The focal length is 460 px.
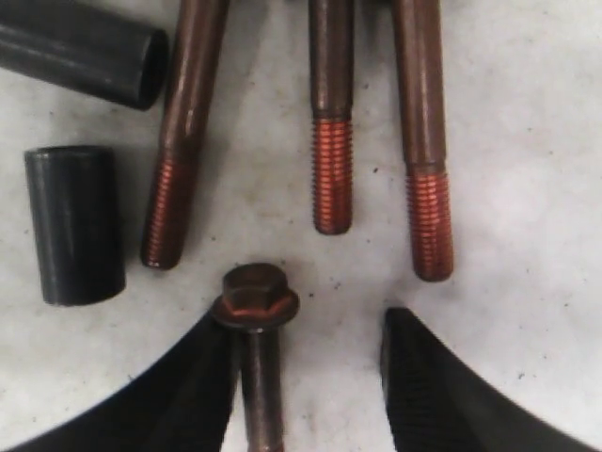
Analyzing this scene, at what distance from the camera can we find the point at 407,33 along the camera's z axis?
0.095 m

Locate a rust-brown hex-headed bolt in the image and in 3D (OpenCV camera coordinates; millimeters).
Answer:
(257, 307), at (-10, 23, 103)

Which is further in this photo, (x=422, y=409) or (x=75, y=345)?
(x=75, y=345)

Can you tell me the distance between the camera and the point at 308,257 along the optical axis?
116mm

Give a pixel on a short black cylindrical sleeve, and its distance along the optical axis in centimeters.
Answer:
[75, 224], 9.7 centimeters

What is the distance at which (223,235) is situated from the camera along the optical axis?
4.50 inches

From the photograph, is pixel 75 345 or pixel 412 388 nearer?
pixel 412 388

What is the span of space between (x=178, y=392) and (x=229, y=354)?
0.026 m

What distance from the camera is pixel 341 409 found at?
0.125m

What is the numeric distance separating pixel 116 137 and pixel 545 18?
0.101m

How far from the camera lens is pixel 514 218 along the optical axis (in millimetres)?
115

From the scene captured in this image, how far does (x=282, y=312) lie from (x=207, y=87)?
5.2 cm

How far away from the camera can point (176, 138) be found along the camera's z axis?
0.328 feet

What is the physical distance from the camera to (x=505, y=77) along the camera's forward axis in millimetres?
108

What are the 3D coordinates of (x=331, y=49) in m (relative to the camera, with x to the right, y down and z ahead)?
(0.006, -0.032, 0.096)

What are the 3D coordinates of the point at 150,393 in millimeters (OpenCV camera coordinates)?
(-24, 30, 75)

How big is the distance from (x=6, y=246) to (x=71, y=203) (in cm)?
3.2

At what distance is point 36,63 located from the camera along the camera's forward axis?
3.61 inches
